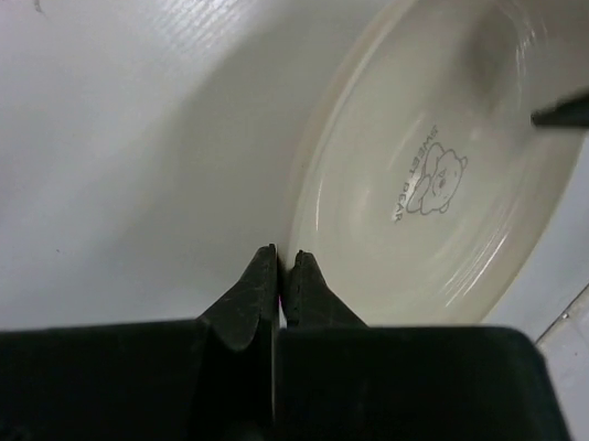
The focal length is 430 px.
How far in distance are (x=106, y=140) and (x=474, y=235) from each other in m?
0.199

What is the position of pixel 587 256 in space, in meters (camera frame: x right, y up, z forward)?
(0.280, -0.035, 0.397)

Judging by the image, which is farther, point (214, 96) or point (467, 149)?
point (214, 96)

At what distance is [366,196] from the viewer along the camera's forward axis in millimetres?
179

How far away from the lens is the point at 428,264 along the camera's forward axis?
0.218 m

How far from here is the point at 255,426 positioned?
6.5 cm

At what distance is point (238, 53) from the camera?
9.17 inches

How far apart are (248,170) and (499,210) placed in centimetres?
14.3

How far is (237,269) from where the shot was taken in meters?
0.275

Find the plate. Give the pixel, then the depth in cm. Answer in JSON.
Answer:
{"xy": [445, 164], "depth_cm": 19.8}

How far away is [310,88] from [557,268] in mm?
296

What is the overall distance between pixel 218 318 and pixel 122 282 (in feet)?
0.608

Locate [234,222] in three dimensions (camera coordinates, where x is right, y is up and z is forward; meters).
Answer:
(-0.036, -0.001, 0.264)

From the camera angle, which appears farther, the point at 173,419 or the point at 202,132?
the point at 202,132

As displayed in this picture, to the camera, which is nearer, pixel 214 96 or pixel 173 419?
pixel 173 419

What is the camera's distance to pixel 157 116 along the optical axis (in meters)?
0.230

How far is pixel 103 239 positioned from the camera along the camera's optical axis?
24.0 cm

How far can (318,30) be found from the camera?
0.243 meters
